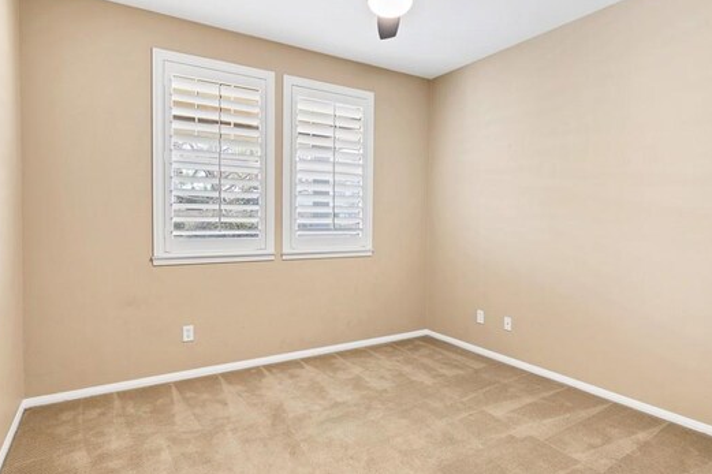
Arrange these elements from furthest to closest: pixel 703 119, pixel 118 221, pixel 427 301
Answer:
pixel 427 301 > pixel 118 221 > pixel 703 119

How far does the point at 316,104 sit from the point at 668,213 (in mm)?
2914

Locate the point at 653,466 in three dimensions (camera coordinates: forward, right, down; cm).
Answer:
(232, 157, 121)

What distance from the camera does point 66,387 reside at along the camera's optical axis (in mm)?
3073

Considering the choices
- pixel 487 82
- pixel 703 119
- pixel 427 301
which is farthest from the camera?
pixel 427 301

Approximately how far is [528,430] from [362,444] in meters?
1.03

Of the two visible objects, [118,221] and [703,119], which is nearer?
[703,119]

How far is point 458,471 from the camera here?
7.41 feet

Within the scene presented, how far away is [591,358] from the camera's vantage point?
10.9 feet

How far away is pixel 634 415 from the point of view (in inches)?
115

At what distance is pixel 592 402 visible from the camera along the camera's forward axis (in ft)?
10.3

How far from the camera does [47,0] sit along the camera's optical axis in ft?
9.59

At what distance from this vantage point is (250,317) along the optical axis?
12.5ft

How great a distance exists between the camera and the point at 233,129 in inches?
142

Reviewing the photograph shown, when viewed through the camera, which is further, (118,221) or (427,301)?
(427,301)

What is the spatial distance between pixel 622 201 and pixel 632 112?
62cm

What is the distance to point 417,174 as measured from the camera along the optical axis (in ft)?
15.8

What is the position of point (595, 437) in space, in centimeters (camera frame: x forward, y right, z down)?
(262, 143, 120)

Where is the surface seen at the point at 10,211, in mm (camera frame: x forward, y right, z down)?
(2591, -2060, -155)

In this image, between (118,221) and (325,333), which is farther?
(325,333)

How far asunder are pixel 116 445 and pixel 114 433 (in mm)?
166

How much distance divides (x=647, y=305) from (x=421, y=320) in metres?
2.36

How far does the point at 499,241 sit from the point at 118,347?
3.31 metres
